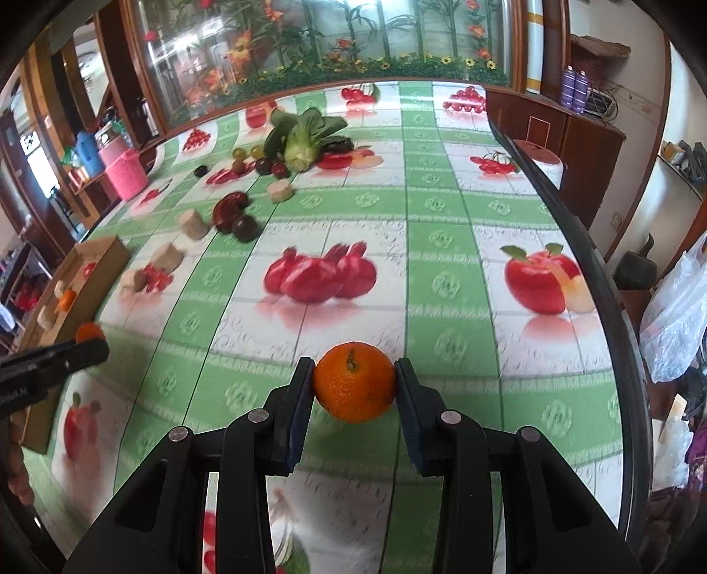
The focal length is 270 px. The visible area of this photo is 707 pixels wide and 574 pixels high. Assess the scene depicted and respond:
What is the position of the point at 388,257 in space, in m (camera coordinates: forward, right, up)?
(0.204, 0.028, 0.028)

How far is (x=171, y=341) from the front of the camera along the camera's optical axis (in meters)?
0.180

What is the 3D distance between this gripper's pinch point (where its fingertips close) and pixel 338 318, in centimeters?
5.3

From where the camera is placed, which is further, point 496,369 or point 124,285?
point 124,285

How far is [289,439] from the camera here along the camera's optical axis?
0.071 metres

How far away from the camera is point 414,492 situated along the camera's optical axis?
10.5cm

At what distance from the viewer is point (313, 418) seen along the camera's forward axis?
0.451 ft

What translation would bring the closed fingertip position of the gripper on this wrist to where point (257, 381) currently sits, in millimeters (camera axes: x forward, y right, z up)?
(25, -59, -17)

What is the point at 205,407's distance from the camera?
14.6cm

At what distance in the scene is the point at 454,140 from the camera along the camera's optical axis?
1.111 feet

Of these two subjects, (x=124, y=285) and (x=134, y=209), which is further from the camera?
(x=134, y=209)

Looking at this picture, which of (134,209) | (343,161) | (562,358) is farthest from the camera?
(134,209)

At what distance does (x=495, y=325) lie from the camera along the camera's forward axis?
15.7cm

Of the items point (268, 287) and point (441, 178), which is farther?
point (441, 178)

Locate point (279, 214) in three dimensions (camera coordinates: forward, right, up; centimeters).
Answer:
(26.0, -7.2, 8.1)

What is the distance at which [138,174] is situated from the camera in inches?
15.93

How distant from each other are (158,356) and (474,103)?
0.555m

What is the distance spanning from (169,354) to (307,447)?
0.130 meters

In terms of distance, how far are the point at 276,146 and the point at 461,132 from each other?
0.289m

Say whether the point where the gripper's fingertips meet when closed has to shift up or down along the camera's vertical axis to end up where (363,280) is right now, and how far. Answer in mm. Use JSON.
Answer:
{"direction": "up", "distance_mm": 47}

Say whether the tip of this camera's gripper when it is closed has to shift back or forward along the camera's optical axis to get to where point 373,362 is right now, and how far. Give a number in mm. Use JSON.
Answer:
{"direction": "back", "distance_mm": 25}

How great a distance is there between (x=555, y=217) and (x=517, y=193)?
52 millimetres

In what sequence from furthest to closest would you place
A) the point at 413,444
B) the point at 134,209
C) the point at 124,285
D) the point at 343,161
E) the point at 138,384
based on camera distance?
the point at 134,209
the point at 343,161
the point at 124,285
the point at 138,384
the point at 413,444

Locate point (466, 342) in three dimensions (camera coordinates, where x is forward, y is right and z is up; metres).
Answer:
(0.153, 0.070, -0.029)

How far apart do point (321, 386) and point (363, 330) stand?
7.0 cm

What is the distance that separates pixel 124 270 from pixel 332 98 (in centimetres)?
43.4

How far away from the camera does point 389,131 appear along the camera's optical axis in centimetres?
37.4
